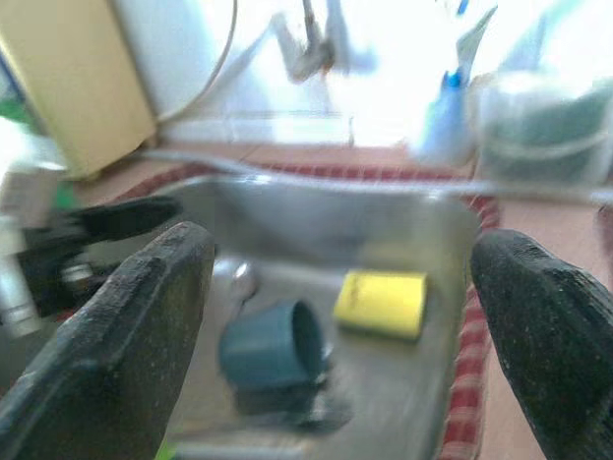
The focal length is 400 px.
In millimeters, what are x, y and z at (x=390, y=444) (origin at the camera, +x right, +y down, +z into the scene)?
(71, 182, 338)

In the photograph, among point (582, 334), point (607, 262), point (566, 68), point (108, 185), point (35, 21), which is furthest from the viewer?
point (108, 185)

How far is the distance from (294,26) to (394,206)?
20.3 cm

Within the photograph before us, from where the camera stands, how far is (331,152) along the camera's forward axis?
48.3cm

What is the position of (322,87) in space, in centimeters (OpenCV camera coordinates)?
(1.9, -16.9, 46.8)

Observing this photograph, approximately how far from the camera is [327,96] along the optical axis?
1.548ft

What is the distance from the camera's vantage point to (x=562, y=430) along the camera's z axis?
0.068 metres

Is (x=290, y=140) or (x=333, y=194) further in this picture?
(x=290, y=140)

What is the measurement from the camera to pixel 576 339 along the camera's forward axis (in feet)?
0.207

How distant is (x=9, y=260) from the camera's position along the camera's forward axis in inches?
7.52

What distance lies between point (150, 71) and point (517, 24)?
467mm

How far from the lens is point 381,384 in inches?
15.25

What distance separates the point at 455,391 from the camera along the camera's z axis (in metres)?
0.203

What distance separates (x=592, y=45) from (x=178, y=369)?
41.9cm

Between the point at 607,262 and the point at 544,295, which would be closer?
the point at 544,295

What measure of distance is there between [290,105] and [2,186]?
36.7cm

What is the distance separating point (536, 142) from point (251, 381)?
0.320 meters

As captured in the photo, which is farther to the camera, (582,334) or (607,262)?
(607,262)

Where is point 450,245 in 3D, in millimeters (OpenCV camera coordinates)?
(138, 14, 380)

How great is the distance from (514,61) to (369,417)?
35.6 cm

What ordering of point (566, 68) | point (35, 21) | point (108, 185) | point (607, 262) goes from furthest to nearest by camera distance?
1. point (108, 185)
2. point (35, 21)
3. point (566, 68)
4. point (607, 262)

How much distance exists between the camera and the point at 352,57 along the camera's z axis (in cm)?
43.3

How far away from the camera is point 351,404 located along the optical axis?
1.232 feet
